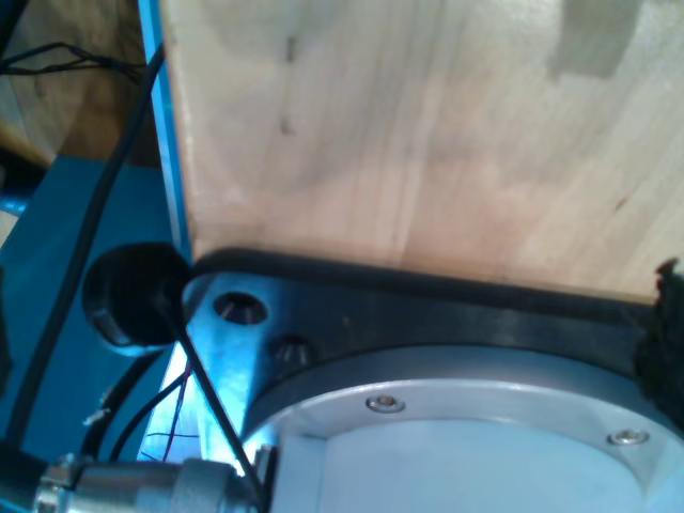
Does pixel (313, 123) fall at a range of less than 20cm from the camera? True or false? true
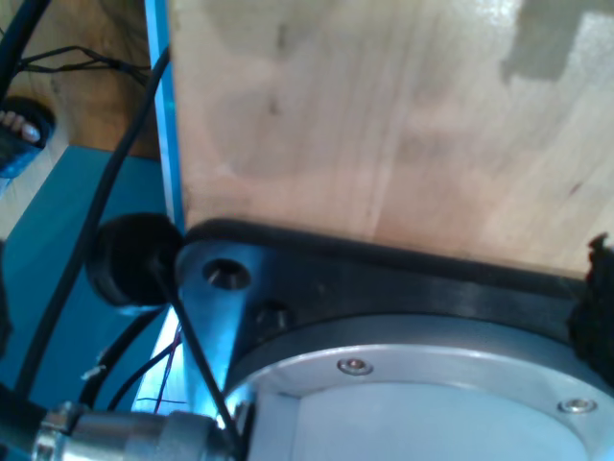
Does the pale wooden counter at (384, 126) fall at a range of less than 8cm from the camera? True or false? false
